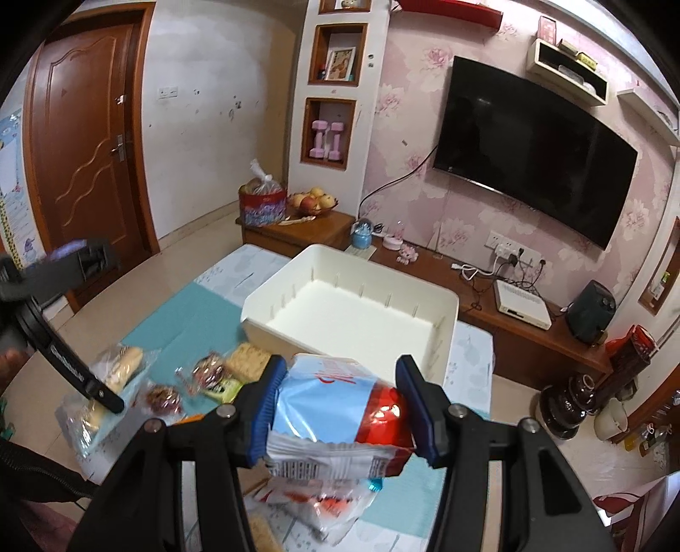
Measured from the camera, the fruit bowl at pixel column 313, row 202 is 118.7 centimeters away.
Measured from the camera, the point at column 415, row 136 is 109.2 centimeters away.
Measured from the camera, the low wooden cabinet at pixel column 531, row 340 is 96.6 centimeters away.
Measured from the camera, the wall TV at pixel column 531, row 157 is 83.2 centimeters away.
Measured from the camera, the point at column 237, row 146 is 207.3 centimeters away.
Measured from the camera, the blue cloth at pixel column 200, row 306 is 47.2 centimeters away.
